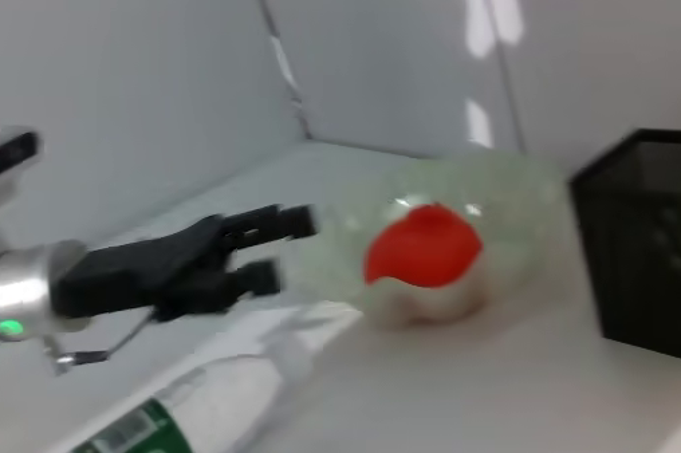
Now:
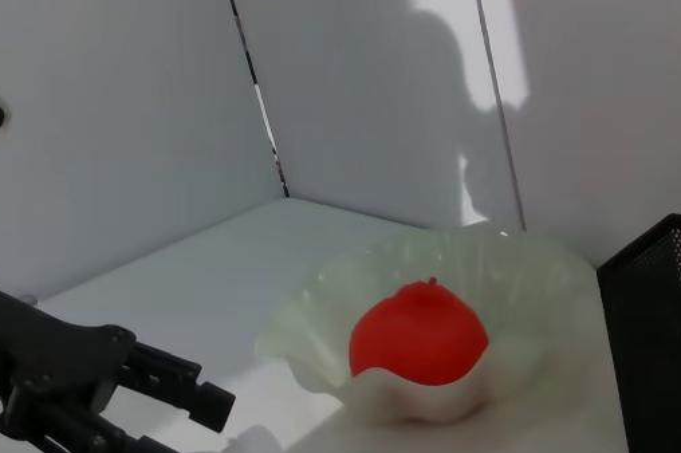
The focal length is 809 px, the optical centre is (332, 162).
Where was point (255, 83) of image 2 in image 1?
[273, 36]
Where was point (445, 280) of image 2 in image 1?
[447, 201]
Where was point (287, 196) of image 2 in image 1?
[309, 139]
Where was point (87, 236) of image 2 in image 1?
[128, 184]
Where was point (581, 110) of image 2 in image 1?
[567, 43]
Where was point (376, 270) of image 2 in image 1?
[388, 198]
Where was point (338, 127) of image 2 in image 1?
[352, 72]
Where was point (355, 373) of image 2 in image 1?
[369, 282]
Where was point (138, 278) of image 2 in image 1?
[177, 219]
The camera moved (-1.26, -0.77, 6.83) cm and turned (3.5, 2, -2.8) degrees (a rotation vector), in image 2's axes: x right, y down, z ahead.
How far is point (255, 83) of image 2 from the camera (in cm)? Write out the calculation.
In image 1: (273, 36)
Lens distortion: small
Corrected for the turn = (273, 36) rotated by (-3.5, -2, 2.8) degrees = (250, 82)
Shift in x = 250 − 255 = -5 px, too small to triangulate
Depth by eye ≈ 98.2 cm
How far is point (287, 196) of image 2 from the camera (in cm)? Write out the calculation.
In image 1: (309, 139)
Lens distortion: small
Corrected for the turn = (309, 139) rotated by (-3.5, -2, 2.8) degrees = (281, 187)
Shift in y = 187 − 196 = -9 px, too small to triangulate
Depth by eye ≈ 102.3 cm
